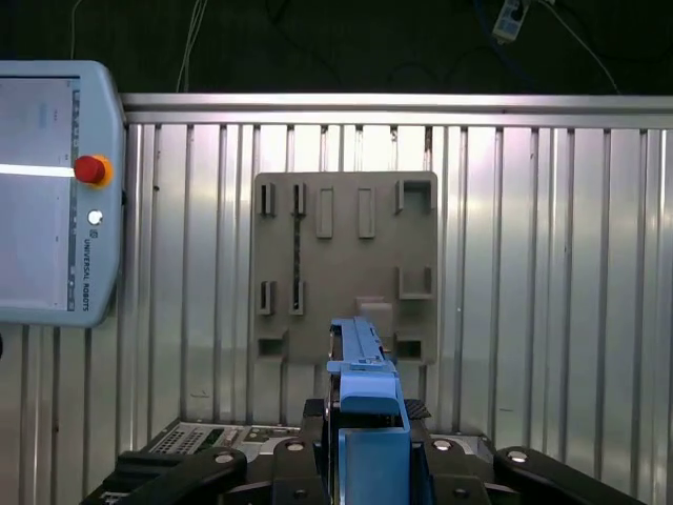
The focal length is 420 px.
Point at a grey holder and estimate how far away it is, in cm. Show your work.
Location: (344, 242)
Endpoints: (252, 268), (436, 268)
Span in pixels = 436 - 252 = 184 px
True span ~ 20.8 cm
Distance from the camera = focal length * true span / span in pixels = 420 * 20.8 / 184 = 47.5 cm
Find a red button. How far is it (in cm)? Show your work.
Location: (89, 168)
Endpoints: (89, 156), (89, 183)
Span in pixels = 183 - 156 = 27 px
True span ~ 2.9 cm
Distance from the camera = focal length * true span / span in pixels = 420 * 2.9 / 27 = 45.1 cm
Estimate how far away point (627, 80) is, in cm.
127.1
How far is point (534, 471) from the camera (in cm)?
10.3
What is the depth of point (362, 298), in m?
0.47
